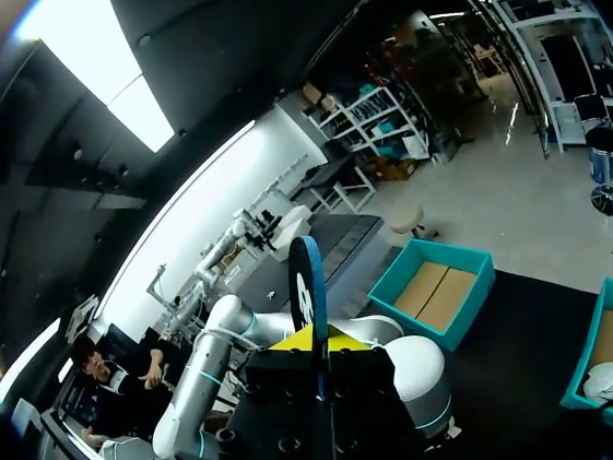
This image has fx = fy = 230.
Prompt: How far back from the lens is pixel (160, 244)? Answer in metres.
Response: It's about 4.12 m away.

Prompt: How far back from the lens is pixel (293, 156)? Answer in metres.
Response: It's about 4.78 m away.

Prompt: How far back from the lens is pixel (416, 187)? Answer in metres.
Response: It's about 2.94 m away.

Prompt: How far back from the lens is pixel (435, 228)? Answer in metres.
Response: It's about 2.11 m away.

